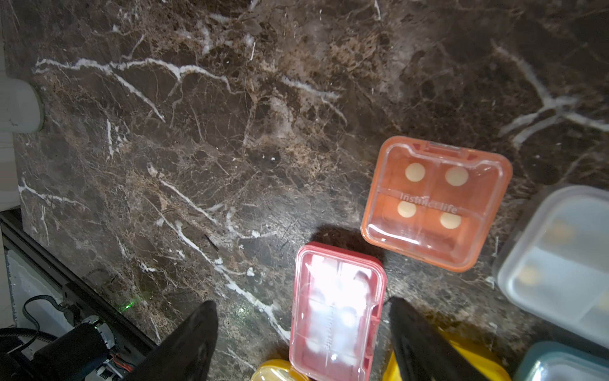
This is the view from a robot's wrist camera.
(1) hmm, the red pillbox at (336,306)... left of my hand or right?
Solution: right
(2) Tell me how the hand must move, in its own frame, to be at the orange pillbox at (435,204). I need it in m. Just the number. Count right and up and forward as positive.
Solution: 0.082, 0.020, 0.054
(3) Could you estimate how far the red pillbox at (336,306) is from the camera, in m? Just the number.
Solution: 0.166
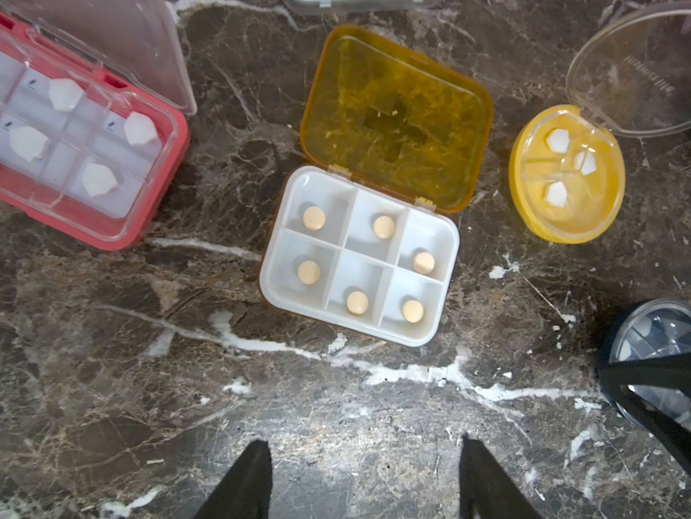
(4) Tell me how the hand must move, in its own frame, to be at the white six-cell pillbox at (360,260). I need it in m. Just the number. Count right and up and forward as positive.
Solution: -0.001, 0.006, 0.104
